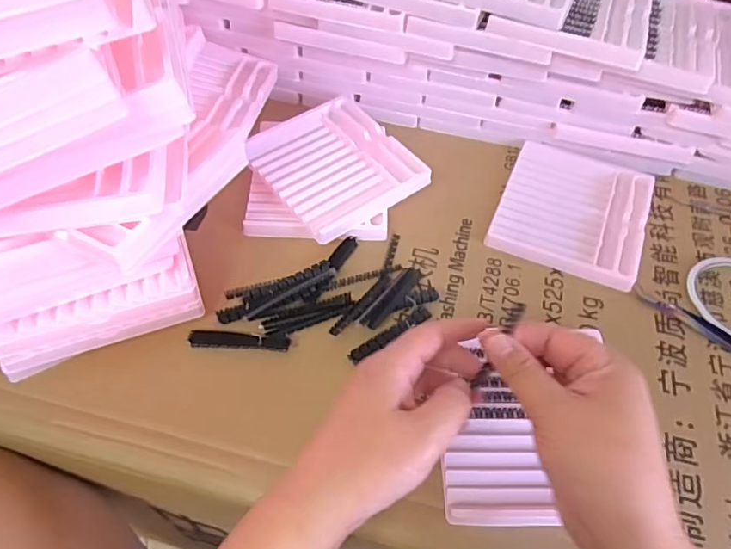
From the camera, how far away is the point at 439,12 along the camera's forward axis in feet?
1.577

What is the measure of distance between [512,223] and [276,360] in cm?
25.6

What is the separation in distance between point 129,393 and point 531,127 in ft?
1.486

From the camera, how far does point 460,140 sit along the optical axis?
1.951 feet

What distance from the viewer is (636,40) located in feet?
1.485

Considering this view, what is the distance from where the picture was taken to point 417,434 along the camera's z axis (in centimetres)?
27.9

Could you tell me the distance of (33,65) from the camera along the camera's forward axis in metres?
0.254

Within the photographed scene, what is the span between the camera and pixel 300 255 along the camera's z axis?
0.486m

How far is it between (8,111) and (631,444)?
341 mm

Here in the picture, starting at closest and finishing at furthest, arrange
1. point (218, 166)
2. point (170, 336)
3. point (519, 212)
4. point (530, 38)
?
point (218, 166) < point (170, 336) < point (530, 38) < point (519, 212)

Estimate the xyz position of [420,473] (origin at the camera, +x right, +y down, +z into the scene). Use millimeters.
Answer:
(29, 103, 280)

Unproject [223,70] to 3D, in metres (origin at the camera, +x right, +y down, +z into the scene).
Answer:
(-0.145, -0.207, 0.548)

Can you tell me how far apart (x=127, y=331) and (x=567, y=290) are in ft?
1.197

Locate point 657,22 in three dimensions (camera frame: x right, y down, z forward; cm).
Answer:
(27.9, -24.0, 51.1)

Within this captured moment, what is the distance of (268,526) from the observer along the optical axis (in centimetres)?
27.0

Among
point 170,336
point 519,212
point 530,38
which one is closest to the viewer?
point 170,336

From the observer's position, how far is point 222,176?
0.395 metres

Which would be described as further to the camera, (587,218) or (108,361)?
(587,218)

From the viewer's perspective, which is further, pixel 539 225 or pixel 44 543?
pixel 539 225

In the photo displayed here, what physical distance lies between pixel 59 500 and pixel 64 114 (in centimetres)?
31.7

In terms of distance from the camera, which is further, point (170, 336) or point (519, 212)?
point (519, 212)

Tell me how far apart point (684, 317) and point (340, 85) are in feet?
1.324

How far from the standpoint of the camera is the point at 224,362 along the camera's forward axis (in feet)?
1.390
